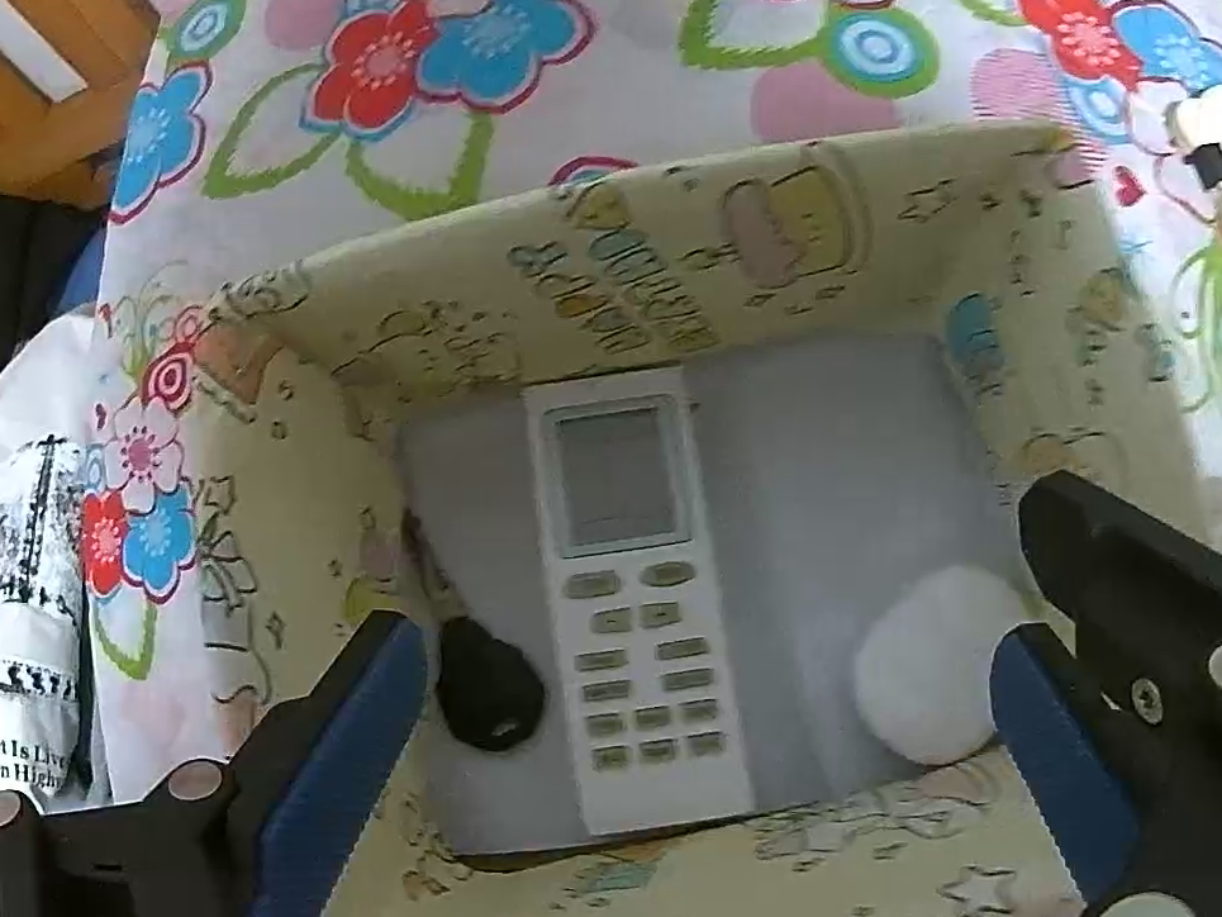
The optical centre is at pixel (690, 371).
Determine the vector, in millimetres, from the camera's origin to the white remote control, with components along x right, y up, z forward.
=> (-17, -42, 192)
